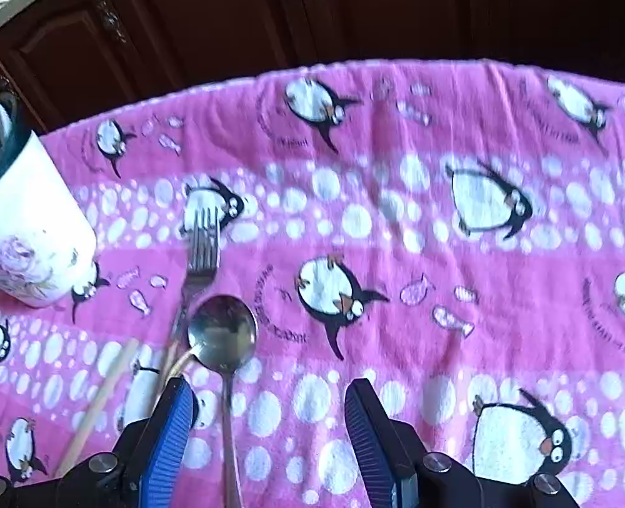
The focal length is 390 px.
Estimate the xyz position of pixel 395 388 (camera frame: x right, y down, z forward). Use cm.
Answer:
(4.0, 6.2, 17.1)

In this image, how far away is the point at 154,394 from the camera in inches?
7.55

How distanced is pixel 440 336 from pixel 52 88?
110.7 centimetres

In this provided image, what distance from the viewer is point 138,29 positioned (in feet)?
2.35

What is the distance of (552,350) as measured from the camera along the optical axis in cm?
16.3

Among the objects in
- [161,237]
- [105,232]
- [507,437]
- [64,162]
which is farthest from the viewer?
[64,162]

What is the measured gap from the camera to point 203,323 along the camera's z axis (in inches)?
7.98

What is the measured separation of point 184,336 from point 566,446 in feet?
0.70

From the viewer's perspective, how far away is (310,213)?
25.1 cm

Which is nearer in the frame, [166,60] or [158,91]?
[166,60]

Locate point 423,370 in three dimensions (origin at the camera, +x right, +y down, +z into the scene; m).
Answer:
(0.054, 0.054, 0.174)

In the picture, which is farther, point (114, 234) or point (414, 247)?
point (114, 234)

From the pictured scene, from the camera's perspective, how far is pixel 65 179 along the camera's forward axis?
0.33 m

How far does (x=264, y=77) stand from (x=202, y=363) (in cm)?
21.9

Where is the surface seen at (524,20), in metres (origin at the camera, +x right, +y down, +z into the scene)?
(0.491, -0.531, 0.653)

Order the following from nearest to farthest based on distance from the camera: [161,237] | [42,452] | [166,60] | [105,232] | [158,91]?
[42,452] < [161,237] < [105,232] < [166,60] < [158,91]

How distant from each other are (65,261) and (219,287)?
13.3 centimetres

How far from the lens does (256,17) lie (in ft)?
2.36

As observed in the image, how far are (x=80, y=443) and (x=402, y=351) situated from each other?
192 millimetres

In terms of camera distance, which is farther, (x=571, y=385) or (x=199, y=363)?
(x=199, y=363)

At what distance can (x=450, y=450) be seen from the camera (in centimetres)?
14.5

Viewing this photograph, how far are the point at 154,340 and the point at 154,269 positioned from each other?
0.188 feet

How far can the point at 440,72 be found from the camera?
0.24 meters
